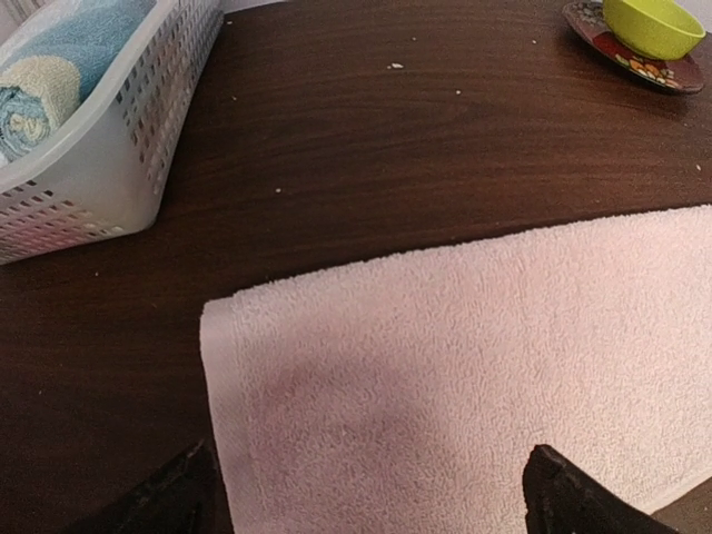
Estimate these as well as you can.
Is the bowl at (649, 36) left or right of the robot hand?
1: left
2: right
2
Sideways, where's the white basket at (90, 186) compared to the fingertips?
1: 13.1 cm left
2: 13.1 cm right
1
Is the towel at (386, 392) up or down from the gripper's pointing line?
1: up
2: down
2
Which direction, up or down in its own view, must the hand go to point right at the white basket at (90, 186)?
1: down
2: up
2
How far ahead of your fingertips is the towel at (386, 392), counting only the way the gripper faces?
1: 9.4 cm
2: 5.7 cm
2
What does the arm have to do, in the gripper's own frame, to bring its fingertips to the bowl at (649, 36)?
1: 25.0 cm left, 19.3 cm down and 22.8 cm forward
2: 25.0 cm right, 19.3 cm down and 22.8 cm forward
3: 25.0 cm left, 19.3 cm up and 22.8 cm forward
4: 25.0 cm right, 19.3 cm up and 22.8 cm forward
4
